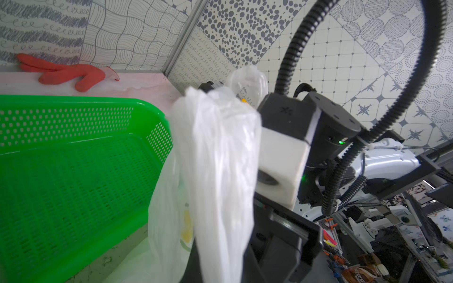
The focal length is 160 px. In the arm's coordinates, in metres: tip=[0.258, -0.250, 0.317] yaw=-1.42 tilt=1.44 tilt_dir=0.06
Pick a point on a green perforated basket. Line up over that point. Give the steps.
Green perforated basket: pixel (85, 149)
Going straight down, the gripper lands at: (223, 227)
Offset right in the picture ≈ -0.168 m
Offset up in the picture ≈ 0.224 m
Picture right, in the arm's axes = (cos(yaw), sin(yaw)) = (cos(-1.42), sin(-1.42)) = (0.150, -0.989)
Picture up, in the arm's axes = (-sin(yaw), cos(yaw)) = (0.989, 0.150)
Move = offset right × picture right + offset up × picture up = -0.168 × (0.150, -0.989) + 0.224 × (0.989, 0.150) = (0.196, 0.200) m
Target = tip + move = (0.258, -0.250) + (0.196, 0.200) = (0.454, -0.050) m
Distance to move = √(0.196² + 0.200²) = 0.280 m
Lined up already (within 0.02 m)? 0.280 ≥ 0.02, so no
